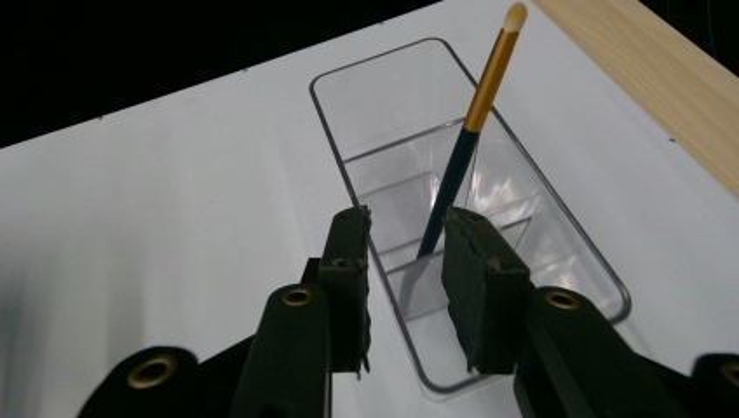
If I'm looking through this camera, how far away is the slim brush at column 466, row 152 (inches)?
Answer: 5.8
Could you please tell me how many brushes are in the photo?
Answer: There is one brush.
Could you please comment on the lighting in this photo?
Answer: Rather dim, with some reflections
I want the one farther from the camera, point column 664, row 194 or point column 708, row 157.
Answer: point column 708, row 157
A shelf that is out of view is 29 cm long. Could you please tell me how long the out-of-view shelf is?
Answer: 29 cm
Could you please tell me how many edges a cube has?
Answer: 12 edges
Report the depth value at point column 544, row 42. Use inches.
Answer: 11.7
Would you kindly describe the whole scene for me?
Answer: A clear plastic organizer with dividers sits on a white surface, and a brush with a dark handle and a gold-coloured section leans inside it. Two dark gripper jaws reach in from the bottom of the view. A strip of light wood shows at the upper right, and the upper left is black.
